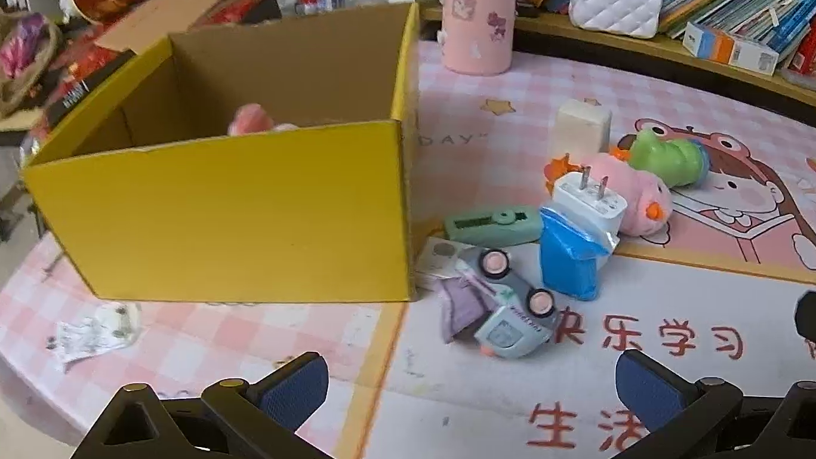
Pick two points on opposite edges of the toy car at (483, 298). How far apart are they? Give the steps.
True span ≈ 6.2 cm
Endpoints: (440, 285), (557, 321)
Span in pixels = √((557 − 440)² + (321 − 285)²) = 122 px
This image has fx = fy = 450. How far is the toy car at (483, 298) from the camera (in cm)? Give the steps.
Depth = focal length × true span ÷ span in pixels = 450 × 6.2 ÷ 122 = 22.9 cm
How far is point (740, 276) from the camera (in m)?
0.294
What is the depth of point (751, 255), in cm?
31.2
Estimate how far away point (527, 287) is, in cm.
22.0
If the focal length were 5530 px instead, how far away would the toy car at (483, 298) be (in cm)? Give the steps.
Depth = focal length × true span ÷ span in pixels = 5530 × 6.2 ÷ 122 = 281.0 cm
